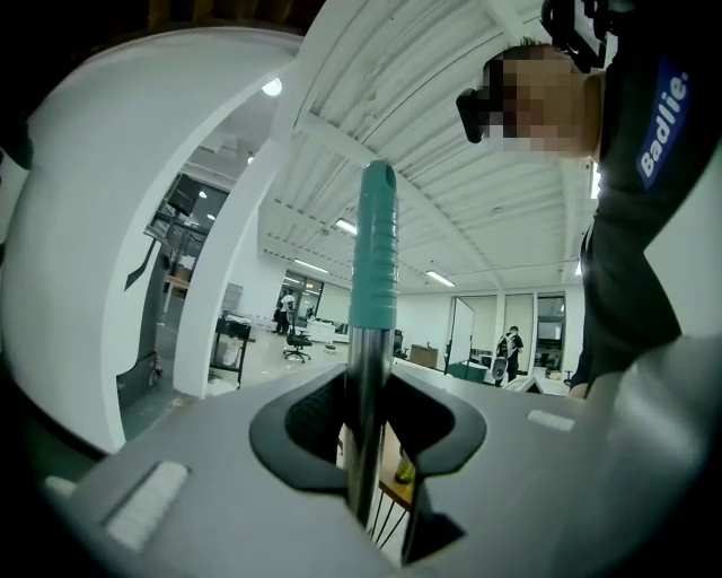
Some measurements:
> How far does the spot near [364, 373] lie from the point of view of this shot? Report lengths in meters.
0.08 metres
> What is the Euclidean distance between the spot near [364, 373] and the spot at [351, 210]? Report lengths in meters.
2.88 metres
> I want to know how far the spot at [333, 191] is from the camera. Report lengths in meters.
2.33 metres
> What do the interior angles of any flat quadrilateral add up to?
They add up to 360 degrees.
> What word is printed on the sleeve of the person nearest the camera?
The sleeve reads "Badlie." in white letters on a blue patch.
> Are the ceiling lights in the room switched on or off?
The ceiling lights are switched on.
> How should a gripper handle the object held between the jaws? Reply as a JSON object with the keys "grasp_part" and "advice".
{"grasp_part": "the metal shaft below the green handle", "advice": "Close the jaws firmly and evenly around the smooth shaft so that it does not slip or twist."}
